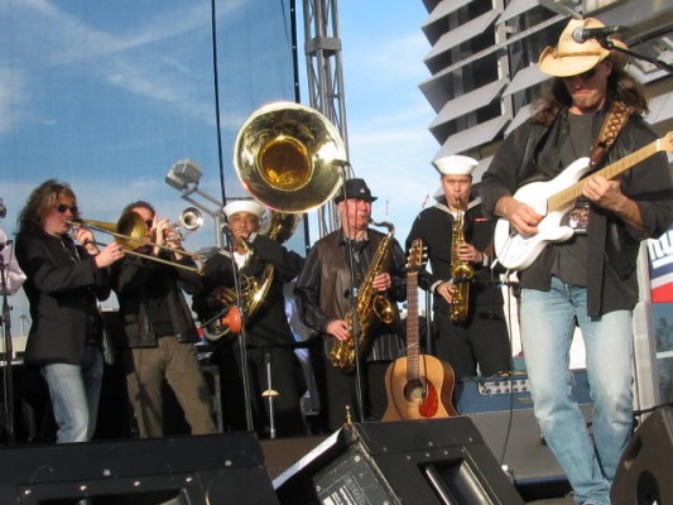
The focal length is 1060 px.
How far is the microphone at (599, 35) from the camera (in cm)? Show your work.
Opposite edges: (572, 32), (625, 30)
Physical size parallel to the image plane ≈ 19.9 cm
Size in pixels = √((625 − 572)² + (32 − 30)²) = 53 px
Distance = focal length × physical size ÷ size in pixels = 1060 × 19.9 ÷ 53 = 398.0 cm
